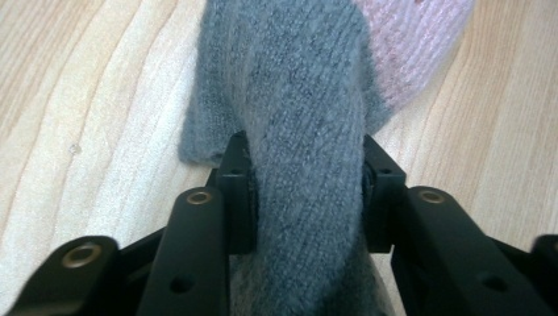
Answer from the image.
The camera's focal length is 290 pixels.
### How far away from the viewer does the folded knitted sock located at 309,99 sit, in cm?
7.3 cm

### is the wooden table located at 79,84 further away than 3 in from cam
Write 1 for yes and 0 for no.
1

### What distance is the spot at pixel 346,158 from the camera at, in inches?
2.9 in

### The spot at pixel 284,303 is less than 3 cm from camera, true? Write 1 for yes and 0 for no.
0

